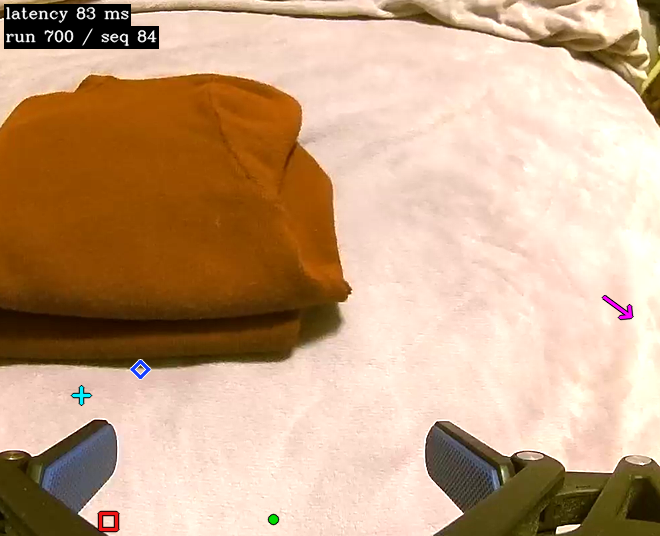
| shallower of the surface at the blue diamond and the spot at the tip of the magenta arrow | The surface at the blue diamond. |
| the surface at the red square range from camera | 199 mm. |
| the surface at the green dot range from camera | 216 mm. |
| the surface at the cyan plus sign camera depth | 237 mm. |
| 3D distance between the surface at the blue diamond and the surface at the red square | 86 mm. |
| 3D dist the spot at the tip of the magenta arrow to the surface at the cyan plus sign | 380 mm. |
